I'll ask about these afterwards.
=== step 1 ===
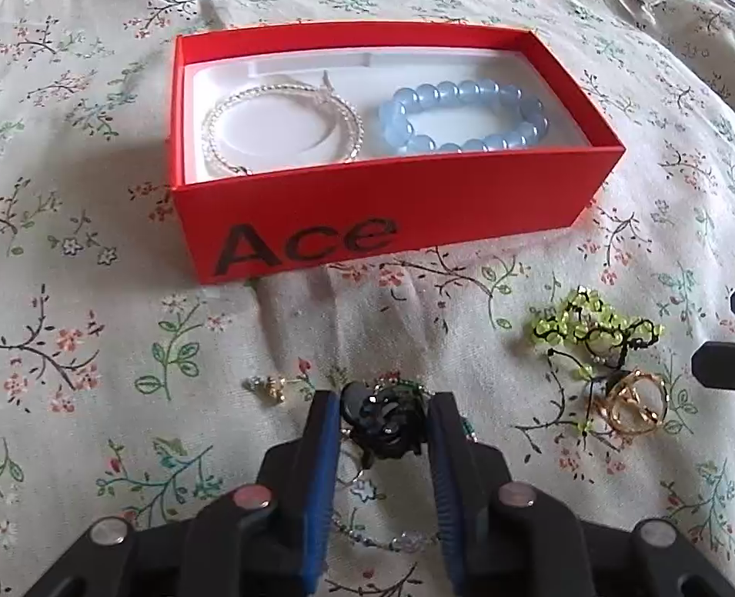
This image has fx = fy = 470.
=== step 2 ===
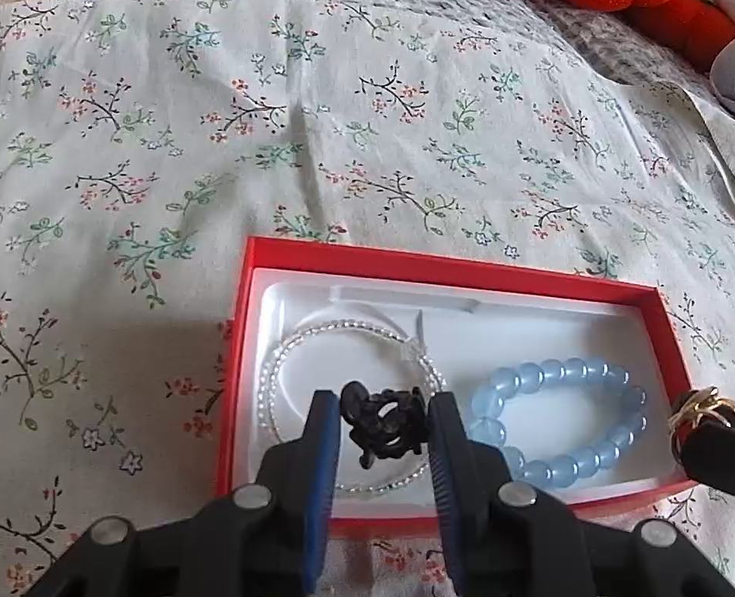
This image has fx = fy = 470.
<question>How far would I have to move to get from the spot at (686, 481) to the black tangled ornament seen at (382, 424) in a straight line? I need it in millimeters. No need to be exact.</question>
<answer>about 115 millimeters</answer>
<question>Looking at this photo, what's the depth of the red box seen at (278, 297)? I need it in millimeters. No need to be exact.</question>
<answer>about 162 millimeters</answer>
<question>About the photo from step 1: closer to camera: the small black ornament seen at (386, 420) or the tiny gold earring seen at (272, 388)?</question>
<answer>the small black ornament</answer>
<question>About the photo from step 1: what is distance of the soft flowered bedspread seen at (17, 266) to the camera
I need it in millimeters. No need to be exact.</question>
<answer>about 164 millimeters</answer>
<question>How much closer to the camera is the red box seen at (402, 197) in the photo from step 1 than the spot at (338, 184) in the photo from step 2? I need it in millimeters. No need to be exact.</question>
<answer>96 millimeters</answer>
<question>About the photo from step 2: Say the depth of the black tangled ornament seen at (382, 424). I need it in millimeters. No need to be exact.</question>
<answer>about 126 millimeters</answer>
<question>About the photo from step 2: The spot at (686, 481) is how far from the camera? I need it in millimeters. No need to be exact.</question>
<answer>about 133 millimeters</answer>
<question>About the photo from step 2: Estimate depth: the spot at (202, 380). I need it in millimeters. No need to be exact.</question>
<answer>about 182 millimeters</answer>
